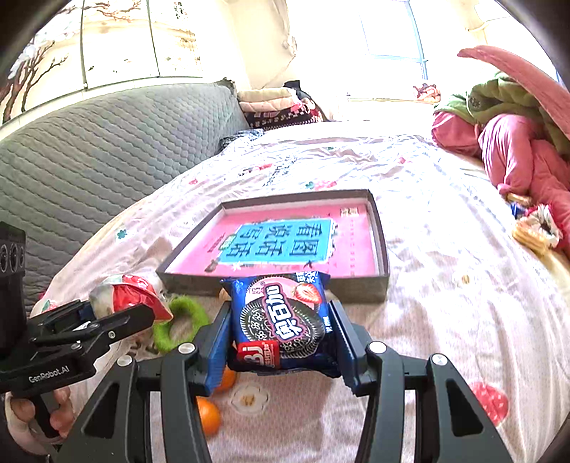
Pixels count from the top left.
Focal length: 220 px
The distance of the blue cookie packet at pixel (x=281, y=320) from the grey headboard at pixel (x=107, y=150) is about 96.2 cm.
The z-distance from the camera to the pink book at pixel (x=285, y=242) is 32.3 cm.
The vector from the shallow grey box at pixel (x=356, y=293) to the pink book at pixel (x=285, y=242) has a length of 14.7 cm.
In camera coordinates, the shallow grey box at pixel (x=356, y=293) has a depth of 20.5 cm.
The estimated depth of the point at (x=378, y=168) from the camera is 50.8 cm.
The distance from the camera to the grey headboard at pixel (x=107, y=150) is 59.4 cm.
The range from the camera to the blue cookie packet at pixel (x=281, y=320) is 9.9 cm.
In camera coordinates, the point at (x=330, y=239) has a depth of 30.6 cm.
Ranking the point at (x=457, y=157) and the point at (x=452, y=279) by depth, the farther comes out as the point at (x=457, y=157).
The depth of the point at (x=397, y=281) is 21.9 cm.
